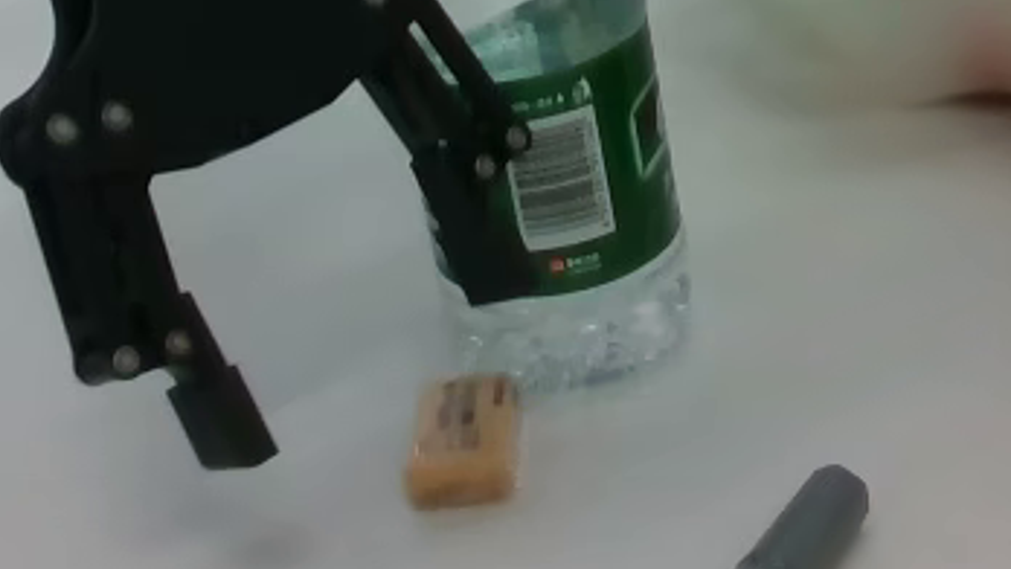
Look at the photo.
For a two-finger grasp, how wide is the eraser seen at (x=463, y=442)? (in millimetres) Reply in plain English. It's about 22 millimetres across.
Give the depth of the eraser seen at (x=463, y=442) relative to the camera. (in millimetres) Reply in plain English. 374 millimetres from the camera.
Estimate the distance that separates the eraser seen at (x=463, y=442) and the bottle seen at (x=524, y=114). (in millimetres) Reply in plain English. ~71 millimetres
